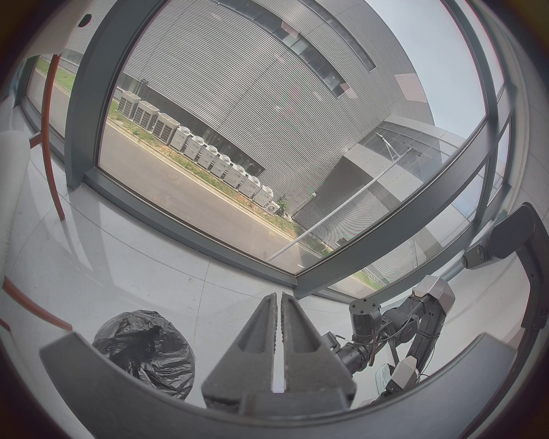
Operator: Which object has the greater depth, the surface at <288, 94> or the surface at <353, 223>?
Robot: the surface at <353, 223>
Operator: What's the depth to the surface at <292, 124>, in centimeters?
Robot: 45.9cm
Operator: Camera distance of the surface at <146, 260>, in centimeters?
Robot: 49.2cm
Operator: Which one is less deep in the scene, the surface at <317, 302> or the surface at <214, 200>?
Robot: the surface at <214, 200>
